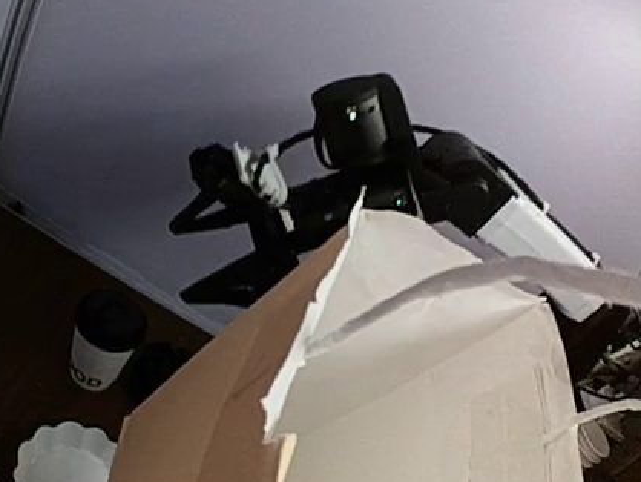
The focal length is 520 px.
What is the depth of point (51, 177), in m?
0.811
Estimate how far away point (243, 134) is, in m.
0.706
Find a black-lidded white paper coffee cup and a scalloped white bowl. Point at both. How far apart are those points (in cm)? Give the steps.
Black-lidded white paper coffee cup: at (112, 324), depth ≈ 56.6 cm
Scalloped white bowl: at (63, 462), depth ≈ 52.6 cm
Offset across the image ≈ 16.5 cm
Depth offset = 56.6 − 52.6 = 4.0 cm
Straight-line distance = √(offset across the image² + depth offset²) = √(16.5² + 4.0²) = 17.0 cm
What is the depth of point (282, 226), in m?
0.403
